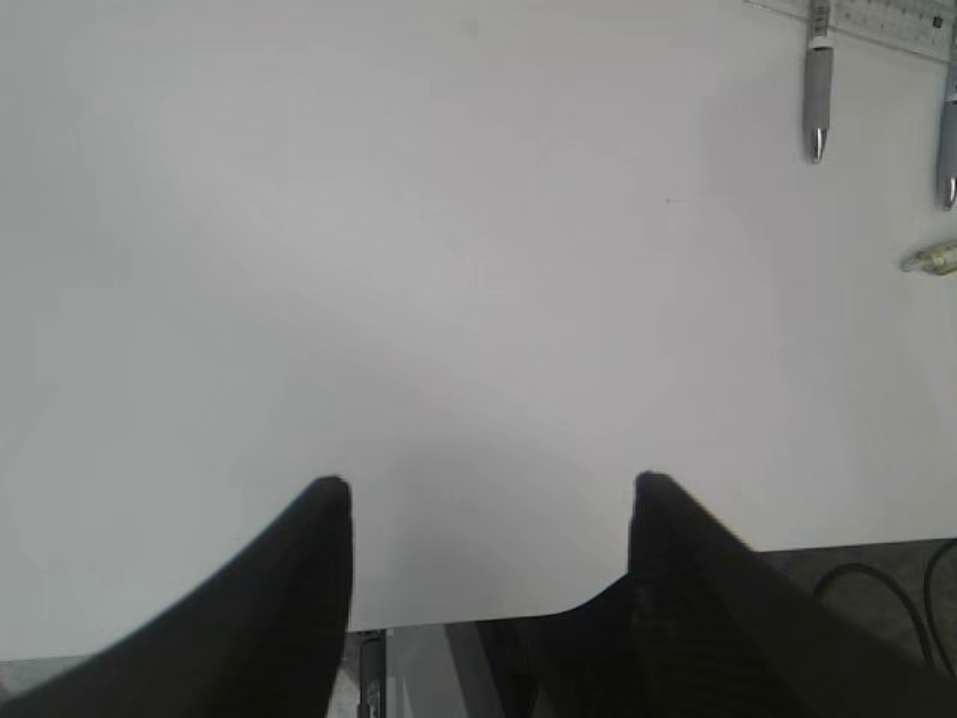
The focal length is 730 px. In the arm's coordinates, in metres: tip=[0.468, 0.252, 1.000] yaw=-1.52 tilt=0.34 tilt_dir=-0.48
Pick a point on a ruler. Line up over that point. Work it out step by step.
Ruler: pixel (912, 26)
Where the gripper would land: (400, 363)
Error right in the image ≈ 0.260 m
Error up in the image ≈ 0.170 m
Image right, in the arm's axes = (cos(yaw), sin(yaw)) = (cos(-1.52), sin(-1.52)) = (0.051, -0.999)
Image up, in the arm's axes = (-sin(yaw), cos(yaw)) = (0.999, 0.051)
Move = error right * image right + error up * image up = 0.260 * (0.051, -0.999) + 0.170 * (0.999, 0.051) = (0.183, -0.251) m
New position = tip + move = (0.468, 0.252) + (0.183, -0.251) = (0.651, 0.001) m
Length of the move = sqrt(0.183^2 + (-0.251)^2) = 0.311 m
Already lined up (within 0.02 m)? 0.311 >= 0.02, so no
